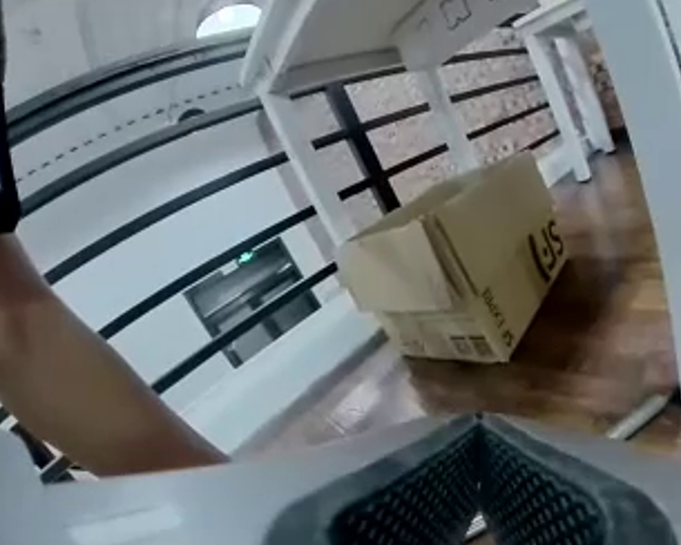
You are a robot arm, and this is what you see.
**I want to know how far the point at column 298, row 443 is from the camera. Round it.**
The point at column 298, row 443 appears at a camera distance of 28 in.

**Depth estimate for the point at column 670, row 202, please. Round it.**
The estimated depth of the point at column 670, row 202 from the camera is 7 in.

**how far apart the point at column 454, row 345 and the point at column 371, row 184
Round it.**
A string stretched from the point at column 454, row 345 to the point at column 371, row 184 would measure 25 in.

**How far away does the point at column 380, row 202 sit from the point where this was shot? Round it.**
The z-distance from the camera to the point at column 380, row 202 is 42 in.

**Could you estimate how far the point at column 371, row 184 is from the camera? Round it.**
Relative to the camera, the point at column 371, row 184 sits at a depth of 41 in.

